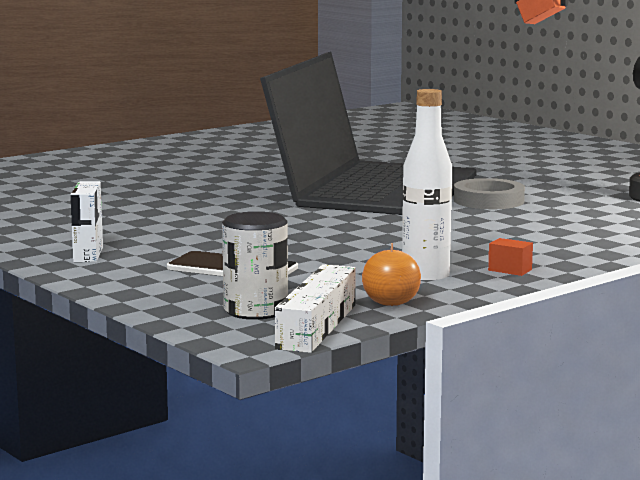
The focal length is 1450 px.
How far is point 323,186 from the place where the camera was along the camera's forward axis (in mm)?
2251

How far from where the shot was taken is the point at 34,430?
3272 mm

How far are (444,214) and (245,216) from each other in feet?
0.89

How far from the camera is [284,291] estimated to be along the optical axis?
64.99 inches

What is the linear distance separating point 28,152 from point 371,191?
118.33 inches

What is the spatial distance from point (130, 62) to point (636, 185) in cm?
304.6

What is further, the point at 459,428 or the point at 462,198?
the point at 462,198

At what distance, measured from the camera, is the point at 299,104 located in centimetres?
224.6

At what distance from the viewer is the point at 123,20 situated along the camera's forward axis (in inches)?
194.55

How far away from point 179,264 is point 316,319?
0.35 meters

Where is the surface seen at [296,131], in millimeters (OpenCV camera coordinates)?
(-36, -165, 2214)

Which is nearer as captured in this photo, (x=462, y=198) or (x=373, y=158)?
(x=462, y=198)

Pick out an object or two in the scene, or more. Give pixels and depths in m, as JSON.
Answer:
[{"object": "bottle", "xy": [428, 192], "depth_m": 1.767}, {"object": "laptop", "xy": [329, 144], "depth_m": 2.334}]

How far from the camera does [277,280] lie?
163.7 cm

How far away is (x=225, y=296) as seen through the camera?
1653mm

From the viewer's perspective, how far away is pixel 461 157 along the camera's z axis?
2.54 meters

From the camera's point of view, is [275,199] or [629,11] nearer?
[275,199]

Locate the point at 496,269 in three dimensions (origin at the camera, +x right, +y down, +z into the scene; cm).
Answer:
(22.2, 3.7, 183.0)
